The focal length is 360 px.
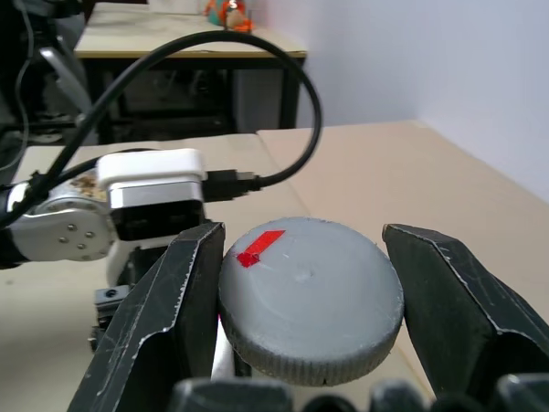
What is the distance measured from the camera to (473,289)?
2.55 inches

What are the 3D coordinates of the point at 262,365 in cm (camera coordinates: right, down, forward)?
(-0.2, 3.4, 7.6)

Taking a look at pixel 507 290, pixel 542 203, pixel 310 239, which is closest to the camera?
pixel 507 290

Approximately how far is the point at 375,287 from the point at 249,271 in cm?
3.1

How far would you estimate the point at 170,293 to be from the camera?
65 millimetres

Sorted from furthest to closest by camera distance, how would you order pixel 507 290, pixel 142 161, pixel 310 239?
1. pixel 142 161
2. pixel 310 239
3. pixel 507 290

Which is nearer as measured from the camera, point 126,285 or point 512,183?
point 126,285

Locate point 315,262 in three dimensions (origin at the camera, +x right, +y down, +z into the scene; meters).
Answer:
(0.010, 0.014, 0.091)

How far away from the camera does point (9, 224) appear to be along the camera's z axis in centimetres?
21.5

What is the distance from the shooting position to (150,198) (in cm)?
15.7

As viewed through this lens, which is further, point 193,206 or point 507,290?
point 193,206

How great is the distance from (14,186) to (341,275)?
245mm

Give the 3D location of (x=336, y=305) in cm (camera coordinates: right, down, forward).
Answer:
(1.4, 2.3, 8.1)

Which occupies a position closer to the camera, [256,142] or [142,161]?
[142,161]

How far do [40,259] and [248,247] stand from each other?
0.212 metres

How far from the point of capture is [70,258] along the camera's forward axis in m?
0.247

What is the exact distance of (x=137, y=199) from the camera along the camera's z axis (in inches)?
6.13

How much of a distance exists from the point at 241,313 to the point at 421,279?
0.041 meters

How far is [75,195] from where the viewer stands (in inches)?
8.82

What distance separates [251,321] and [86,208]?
18.5cm

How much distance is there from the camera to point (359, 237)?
0.099m

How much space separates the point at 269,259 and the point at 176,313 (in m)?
0.035

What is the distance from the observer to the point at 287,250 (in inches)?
3.73
